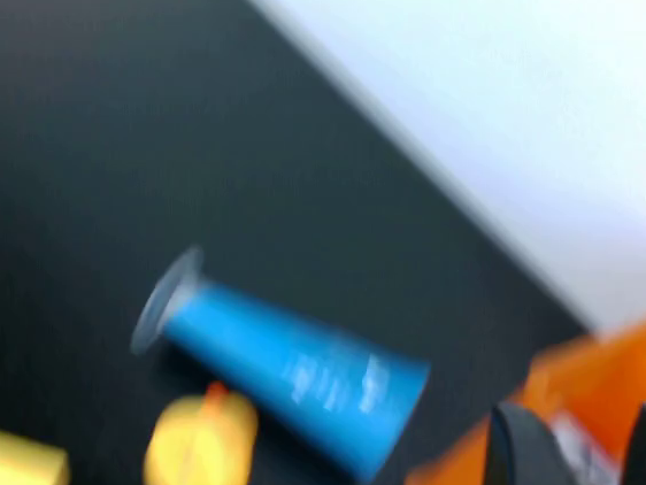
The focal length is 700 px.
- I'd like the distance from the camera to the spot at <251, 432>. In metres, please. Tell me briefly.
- The spot at <251, 432> lies at roughly 0.337 metres from the camera.
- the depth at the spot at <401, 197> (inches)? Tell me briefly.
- The spot at <401, 197> has a depth from the camera of 19.1 inches.
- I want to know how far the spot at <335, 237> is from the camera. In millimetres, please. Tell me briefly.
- The depth of the spot at <335, 237> is 443 millimetres.
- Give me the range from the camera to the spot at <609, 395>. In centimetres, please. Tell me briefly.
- The range from the camera to the spot at <609, 395> is 31.0 centimetres.
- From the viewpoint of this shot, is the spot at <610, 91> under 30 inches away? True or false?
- True
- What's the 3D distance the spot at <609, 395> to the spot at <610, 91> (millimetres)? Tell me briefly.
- Measured point to point, the spot at <609, 395> and the spot at <610, 91> are 199 millimetres apart.
